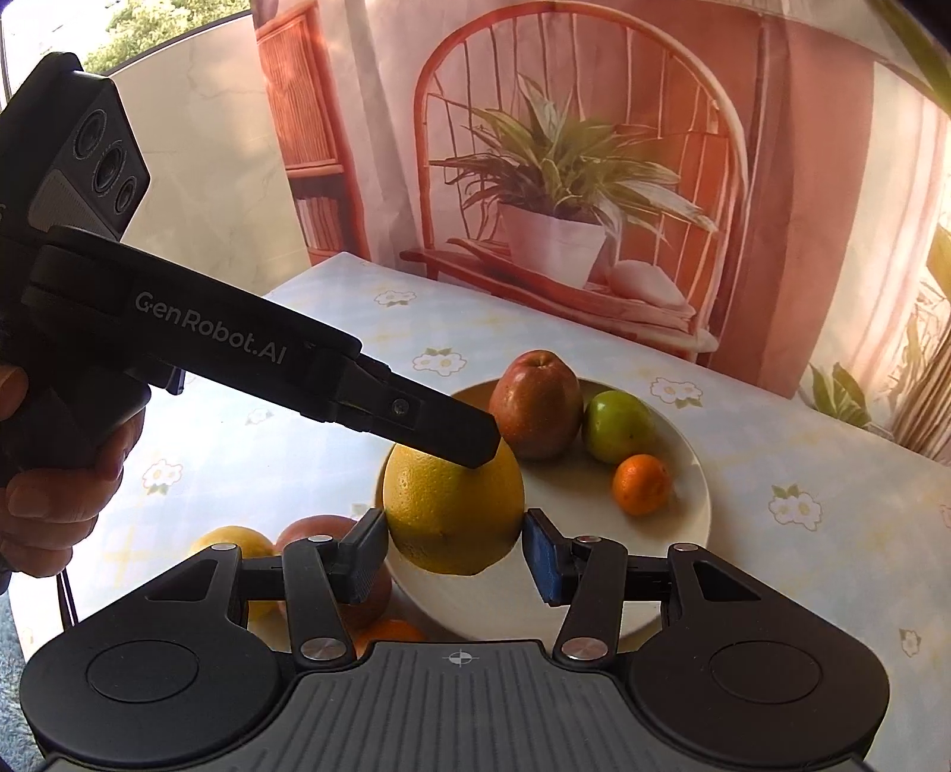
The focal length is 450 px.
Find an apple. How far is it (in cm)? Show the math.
Pixel: (536, 403)
Edges: (509, 365), (568, 447)
Size in the image = sqrt((568 - 509)**2 + (447 - 365)**2) = 101 px
Real size ~ 6.3 cm
Distance from the camera = focal length * real size / size in the image = 450 * 6.3 / 101 = 28.1 cm
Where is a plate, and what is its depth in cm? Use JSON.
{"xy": [497, 604], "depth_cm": 22.2}
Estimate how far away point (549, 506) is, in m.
0.265
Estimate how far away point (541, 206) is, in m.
0.476
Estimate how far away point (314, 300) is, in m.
0.513
